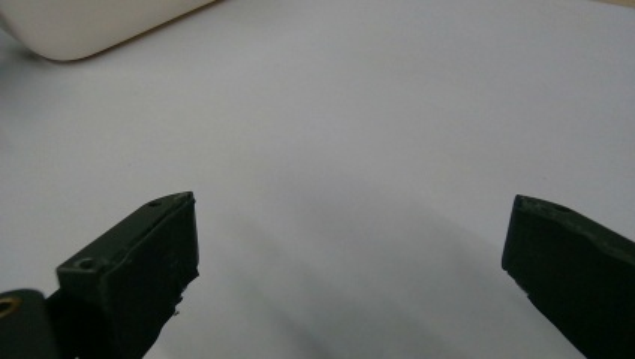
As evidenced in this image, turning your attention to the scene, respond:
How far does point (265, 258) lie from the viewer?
0.479ft

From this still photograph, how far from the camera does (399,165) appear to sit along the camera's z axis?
0.577 feet

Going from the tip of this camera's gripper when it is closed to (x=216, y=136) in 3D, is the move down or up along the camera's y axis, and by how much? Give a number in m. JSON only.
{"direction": "up", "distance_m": 0.033}

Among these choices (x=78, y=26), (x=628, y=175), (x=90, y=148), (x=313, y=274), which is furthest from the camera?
(x=78, y=26)

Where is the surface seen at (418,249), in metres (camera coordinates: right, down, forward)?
(0.045, 0.031, 0.144)

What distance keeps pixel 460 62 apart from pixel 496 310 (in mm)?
179

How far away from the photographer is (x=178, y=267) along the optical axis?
0.255ft

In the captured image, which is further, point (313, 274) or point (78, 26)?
point (78, 26)

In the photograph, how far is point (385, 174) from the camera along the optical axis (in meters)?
0.172

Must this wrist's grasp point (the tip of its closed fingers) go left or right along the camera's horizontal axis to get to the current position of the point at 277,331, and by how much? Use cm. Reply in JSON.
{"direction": "left", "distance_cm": 2.4}

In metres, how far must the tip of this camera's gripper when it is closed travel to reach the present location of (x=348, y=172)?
0.064

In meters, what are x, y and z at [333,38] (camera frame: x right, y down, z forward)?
(0.013, -0.117, 0.269)

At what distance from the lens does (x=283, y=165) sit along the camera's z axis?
181mm

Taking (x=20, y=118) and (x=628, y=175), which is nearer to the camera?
(x=628, y=175)

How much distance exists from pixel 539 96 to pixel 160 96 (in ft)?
0.834

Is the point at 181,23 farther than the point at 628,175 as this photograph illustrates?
Yes

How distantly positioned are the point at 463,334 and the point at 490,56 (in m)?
0.203

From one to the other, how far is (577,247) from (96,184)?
0.211 meters

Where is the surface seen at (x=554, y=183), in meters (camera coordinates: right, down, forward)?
(0.119, 0.002, 0.161)

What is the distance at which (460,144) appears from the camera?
0.599 feet

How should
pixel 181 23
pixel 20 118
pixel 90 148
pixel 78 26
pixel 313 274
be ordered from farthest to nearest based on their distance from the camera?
pixel 181 23
pixel 78 26
pixel 20 118
pixel 90 148
pixel 313 274

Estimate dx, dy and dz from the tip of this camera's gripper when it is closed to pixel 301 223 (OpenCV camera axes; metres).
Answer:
(-0.016, 0.015, 0.044)

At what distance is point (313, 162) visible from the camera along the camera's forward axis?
181mm

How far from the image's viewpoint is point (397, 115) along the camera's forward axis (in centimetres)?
20.2

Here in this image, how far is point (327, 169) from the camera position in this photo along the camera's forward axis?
17.7cm

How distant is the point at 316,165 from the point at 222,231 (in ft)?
0.198

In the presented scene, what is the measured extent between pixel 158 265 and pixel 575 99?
0.809 ft
